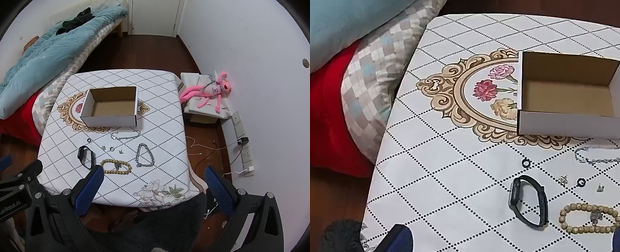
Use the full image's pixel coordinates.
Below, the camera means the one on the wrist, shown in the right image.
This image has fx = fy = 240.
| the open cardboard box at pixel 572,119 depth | 12.4 inches |
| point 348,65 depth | 18.8 inches |
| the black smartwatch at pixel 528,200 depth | 12.8 inches |
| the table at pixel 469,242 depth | 12.3 inches |
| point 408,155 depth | 15.5 inches |
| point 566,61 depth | 14.6 inches |
